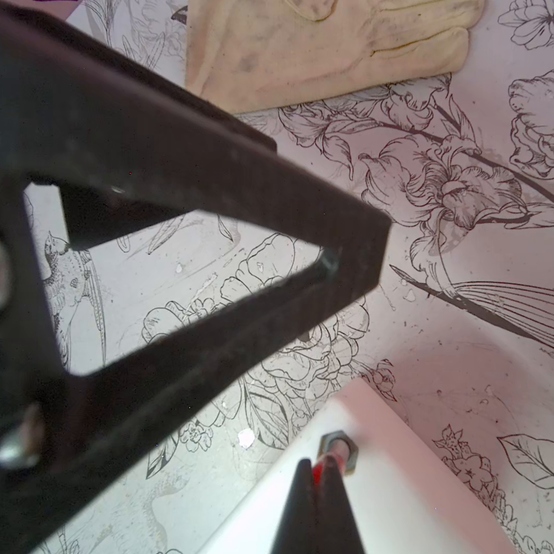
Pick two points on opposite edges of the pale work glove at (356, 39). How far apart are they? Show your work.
True span: about 22.1 cm
Opposite edges: (188, 39), (468, 39)
Span in pixels = 468 - 188 = 280 px
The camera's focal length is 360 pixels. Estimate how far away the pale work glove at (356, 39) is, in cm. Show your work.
Distance from the camera = focal length * true span / span in pixels = 360 * 22.1 / 280 = 28.4 cm
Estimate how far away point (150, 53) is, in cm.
32.2
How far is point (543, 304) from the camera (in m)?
0.22
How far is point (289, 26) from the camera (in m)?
0.29
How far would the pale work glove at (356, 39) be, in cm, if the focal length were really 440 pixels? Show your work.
Distance from the camera = focal length * true span / span in pixels = 440 * 22.1 / 280 = 34.7 cm
